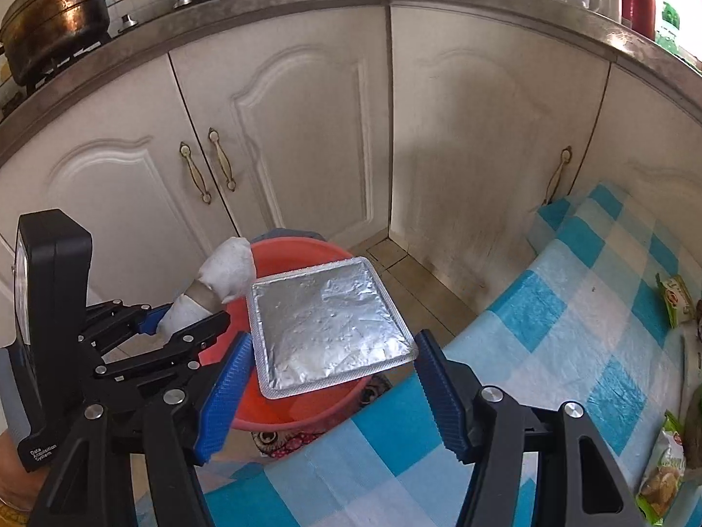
(1) What's the square silver foil pack's width (mm)?
Solution: I'd estimate 64 mm.
(2) What is the distance between the camera and the blue checked cloth (mm)?
Solution: 117 mm or so.
(3) Kindly provide the distance between the blue checked cloth near (x=374, y=496) and the square silver foil pack near (x=325, y=325). (Unit: mm)
Solution: Roughly 97 mm.
